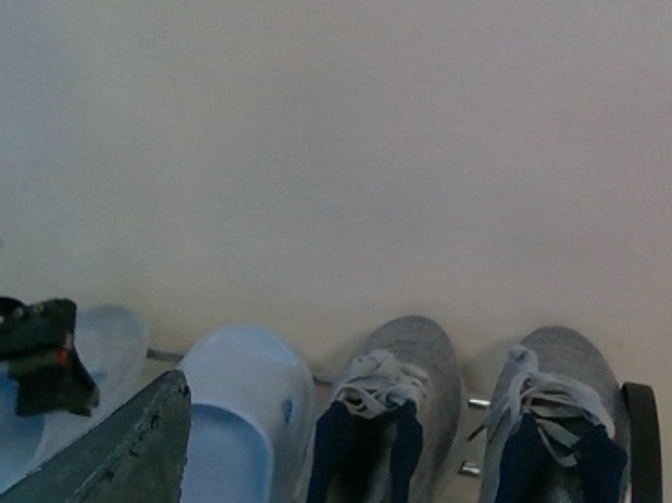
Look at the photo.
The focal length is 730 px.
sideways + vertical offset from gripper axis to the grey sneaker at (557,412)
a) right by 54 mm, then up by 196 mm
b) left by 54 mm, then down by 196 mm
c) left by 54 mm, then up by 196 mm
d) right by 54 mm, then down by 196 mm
d
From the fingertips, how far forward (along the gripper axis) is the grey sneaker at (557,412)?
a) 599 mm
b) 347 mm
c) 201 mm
c
